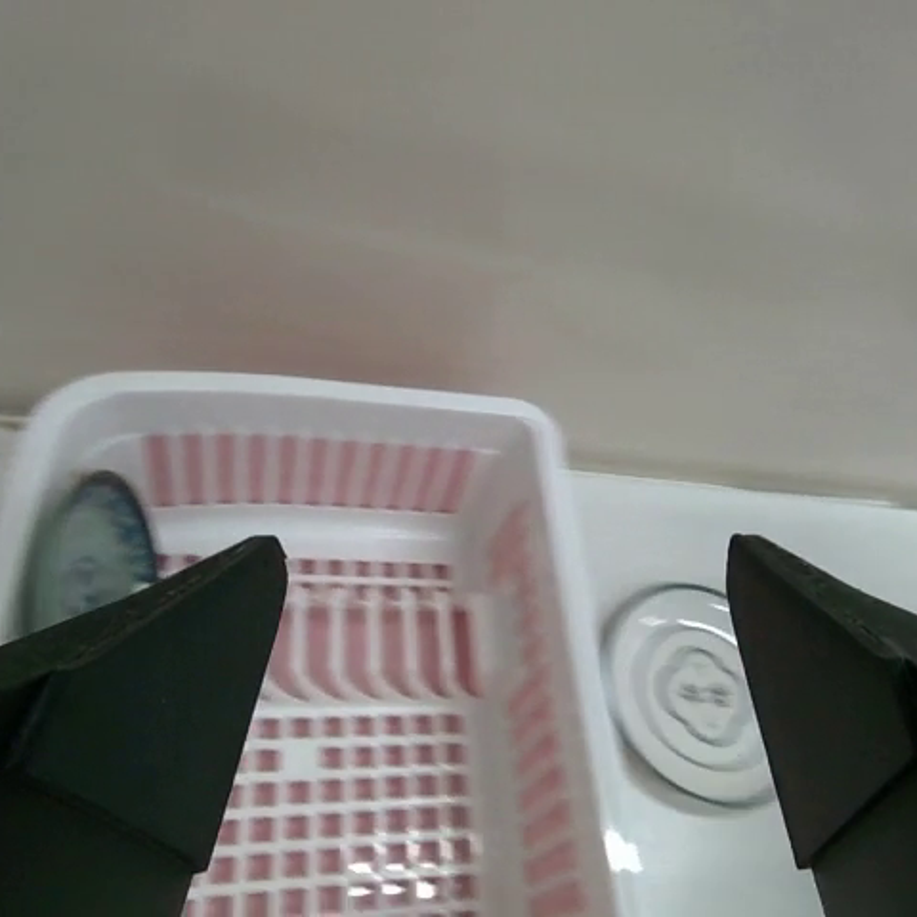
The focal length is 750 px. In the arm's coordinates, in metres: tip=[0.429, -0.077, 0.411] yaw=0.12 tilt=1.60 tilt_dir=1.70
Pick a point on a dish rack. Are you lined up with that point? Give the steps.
Dish rack: at (428, 763)
Spot straight below the gripper: (315, 909)
Offset right in the image ≈ 0.057 m
Offset up in the image ≈ 0.088 m
Image right, in the arm's axes = (cos(yaw), sin(yaw)) = (cos(0.12), sin(0.12)) = (0.993, 0.120)
Image up, in the arm's axes = (-sin(yaw), cos(yaw)) = (-0.120, 0.993)
Move = offset right × image right + offset up × image up = 0.057 × (0.993, 0.120) + 0.088 × (-0.120, 0.993) = (0.046, 0.094) m
New position = tip + move = (0.429, -0.077) + (0.046, 0.094) = (0.475, 0.017) m
Length of the move = √(0.046² + 0.094²) = 0.105 m
Lined up (within 0.02 m)? 0.105 ≥ 0.02, so no
